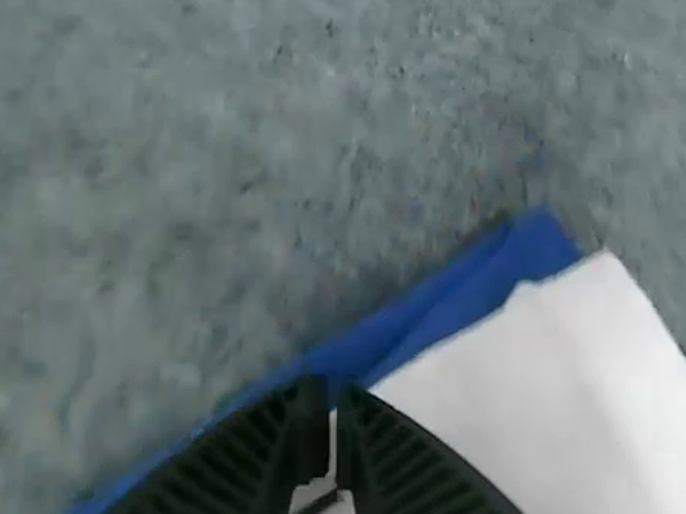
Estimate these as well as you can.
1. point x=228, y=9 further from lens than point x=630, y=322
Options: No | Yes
Yes
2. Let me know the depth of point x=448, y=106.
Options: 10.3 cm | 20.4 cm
20.4 cm
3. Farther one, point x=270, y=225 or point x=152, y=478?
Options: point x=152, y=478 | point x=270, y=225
point x=270, y=225
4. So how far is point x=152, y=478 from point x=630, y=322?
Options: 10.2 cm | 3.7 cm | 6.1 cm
10.2 cm
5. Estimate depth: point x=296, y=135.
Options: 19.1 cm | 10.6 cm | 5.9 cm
19.1 cm
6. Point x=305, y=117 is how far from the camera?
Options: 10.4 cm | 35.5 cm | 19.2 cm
19.2 cm
